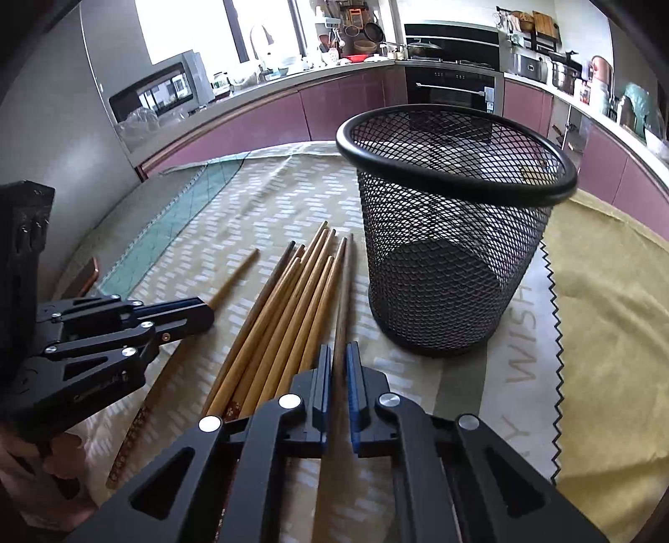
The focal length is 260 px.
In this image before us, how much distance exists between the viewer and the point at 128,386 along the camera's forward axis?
8.4 cm

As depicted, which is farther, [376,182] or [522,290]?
[522,290]

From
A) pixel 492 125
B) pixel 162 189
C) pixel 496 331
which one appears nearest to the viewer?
pixel 492 125

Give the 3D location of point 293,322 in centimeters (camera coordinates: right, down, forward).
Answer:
(-2.4, 1.9, 14.4)

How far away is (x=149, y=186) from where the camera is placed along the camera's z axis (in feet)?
1.215

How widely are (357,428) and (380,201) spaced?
0.233 feet

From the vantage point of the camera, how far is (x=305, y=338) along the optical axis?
5.40 inches

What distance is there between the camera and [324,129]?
3.562ft

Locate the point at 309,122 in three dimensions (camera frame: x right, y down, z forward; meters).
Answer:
(-0.120, -0.749, 0.975)

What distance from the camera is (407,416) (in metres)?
0.069

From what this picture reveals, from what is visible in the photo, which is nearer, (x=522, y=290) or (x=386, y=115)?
(x=386, y=115)

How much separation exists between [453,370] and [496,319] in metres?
0.033

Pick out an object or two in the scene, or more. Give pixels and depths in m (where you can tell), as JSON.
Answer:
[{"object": "dark chopstick", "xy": [345, 293], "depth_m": 0.153}, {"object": "yellow cloth", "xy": [606, 292]}, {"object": "mesh holder", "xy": [451, 234]}]

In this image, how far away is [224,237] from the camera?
0.715 ft

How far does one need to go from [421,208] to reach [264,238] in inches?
6.43

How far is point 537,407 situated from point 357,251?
0.151 m

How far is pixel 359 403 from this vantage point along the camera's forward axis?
7.9cm

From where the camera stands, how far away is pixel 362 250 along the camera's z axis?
0.177 metres
